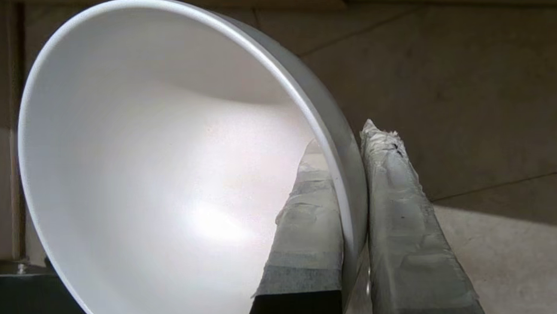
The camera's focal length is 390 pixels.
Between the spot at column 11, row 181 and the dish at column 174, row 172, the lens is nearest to the dish at column 174, row 172.
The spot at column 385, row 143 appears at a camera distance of 0.124 m.
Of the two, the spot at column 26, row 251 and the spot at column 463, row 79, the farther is the spot at column 26, row 251.
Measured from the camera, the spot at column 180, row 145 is 0.170 m away.
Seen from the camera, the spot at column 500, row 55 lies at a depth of 0.618 m.
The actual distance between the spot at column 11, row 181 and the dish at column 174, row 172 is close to 1.125 m.
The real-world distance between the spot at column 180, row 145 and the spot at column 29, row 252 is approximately 1.223 m.
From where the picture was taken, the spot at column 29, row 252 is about 1.163 m away.
